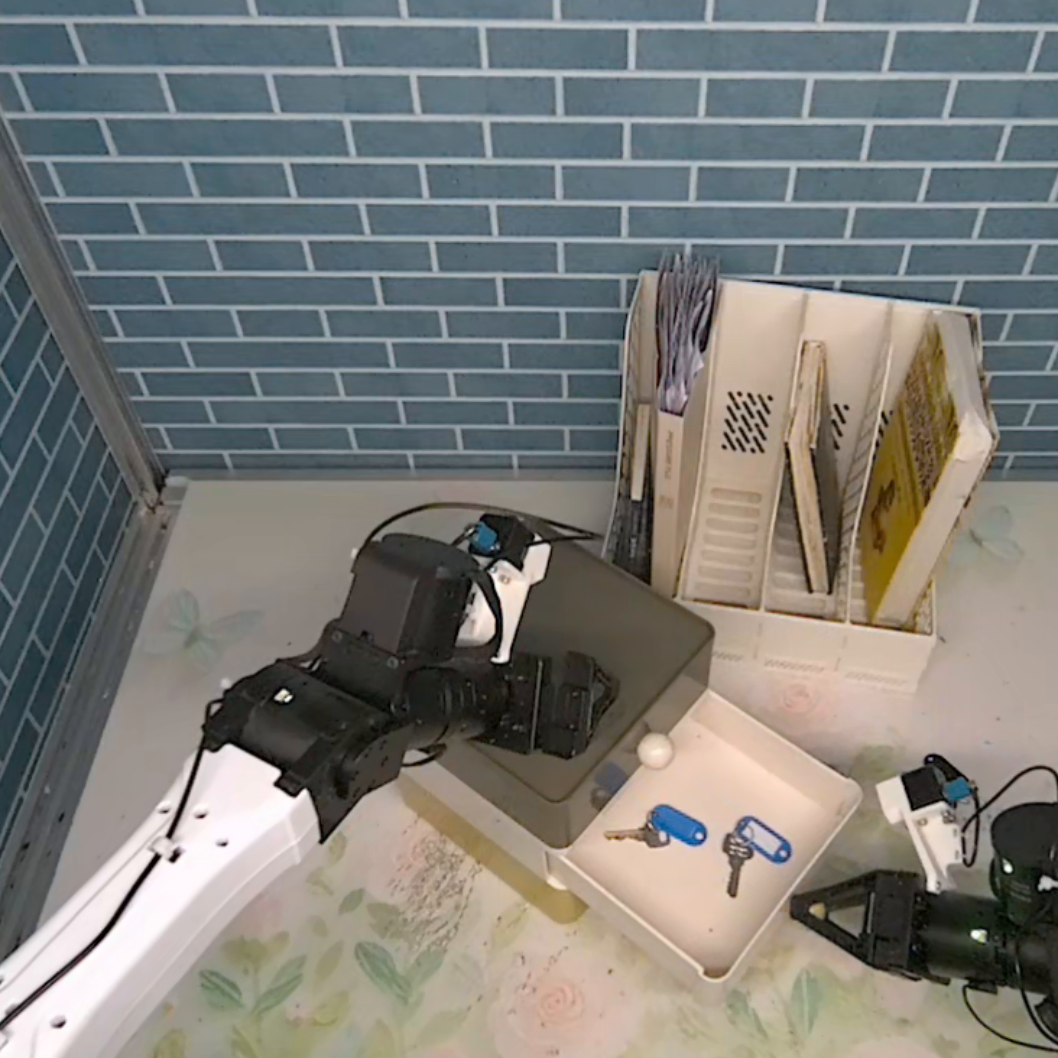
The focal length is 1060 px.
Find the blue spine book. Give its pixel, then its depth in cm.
(681, 354), 90.1 cm
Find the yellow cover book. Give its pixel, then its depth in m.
(930, 398), 0.974 m
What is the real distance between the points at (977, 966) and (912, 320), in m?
0.60
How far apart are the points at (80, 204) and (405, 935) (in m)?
0.74
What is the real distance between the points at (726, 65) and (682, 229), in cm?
15.9
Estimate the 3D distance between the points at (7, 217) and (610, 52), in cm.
57.1
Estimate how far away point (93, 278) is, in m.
1.06
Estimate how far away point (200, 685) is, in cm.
107.3
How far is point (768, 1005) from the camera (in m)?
0.86
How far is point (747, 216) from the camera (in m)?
1.01
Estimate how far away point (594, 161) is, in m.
0.97
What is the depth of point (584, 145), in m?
0.96
